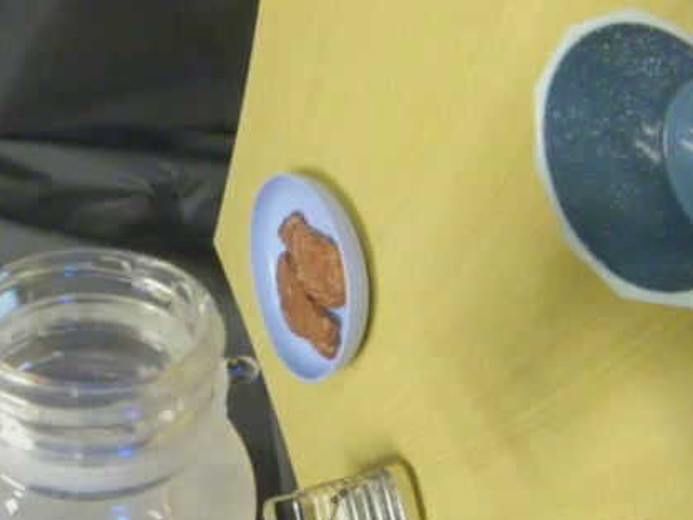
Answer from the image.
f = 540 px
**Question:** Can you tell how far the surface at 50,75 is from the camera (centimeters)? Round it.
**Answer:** approximately 82 centimeters

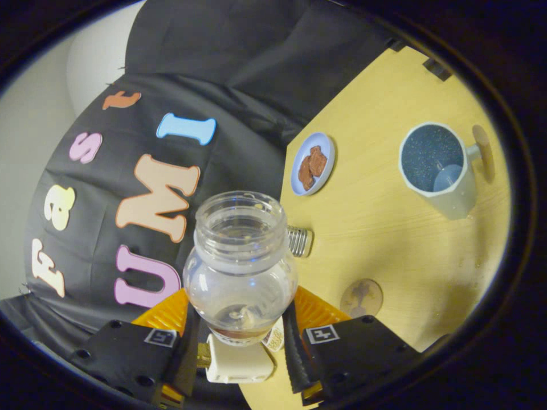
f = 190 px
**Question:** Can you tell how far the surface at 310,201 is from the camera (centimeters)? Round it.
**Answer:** approximately 46 centimeters

